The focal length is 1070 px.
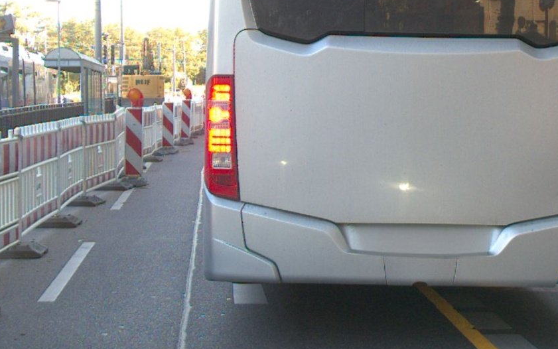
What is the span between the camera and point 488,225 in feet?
20.1

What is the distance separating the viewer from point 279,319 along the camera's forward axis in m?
6.14

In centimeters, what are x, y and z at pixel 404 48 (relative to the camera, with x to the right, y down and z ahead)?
(71, -68, 604)

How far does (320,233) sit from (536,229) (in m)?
1.23

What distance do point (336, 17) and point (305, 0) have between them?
20 cm

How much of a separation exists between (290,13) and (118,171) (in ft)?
35.3

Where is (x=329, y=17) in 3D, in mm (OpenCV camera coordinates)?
(284, -843, 6008)

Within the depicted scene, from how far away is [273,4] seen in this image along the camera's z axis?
604 centimetres

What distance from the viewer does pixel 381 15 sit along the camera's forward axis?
602cm

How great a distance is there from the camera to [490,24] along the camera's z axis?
19.6ft

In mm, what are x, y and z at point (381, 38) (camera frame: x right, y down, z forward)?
(580, -732, 6000)

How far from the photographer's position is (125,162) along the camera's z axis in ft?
55.8

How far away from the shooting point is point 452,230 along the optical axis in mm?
6137

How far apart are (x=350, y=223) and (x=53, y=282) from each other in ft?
10.7

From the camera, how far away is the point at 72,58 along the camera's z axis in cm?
4592

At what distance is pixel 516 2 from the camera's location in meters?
6.00
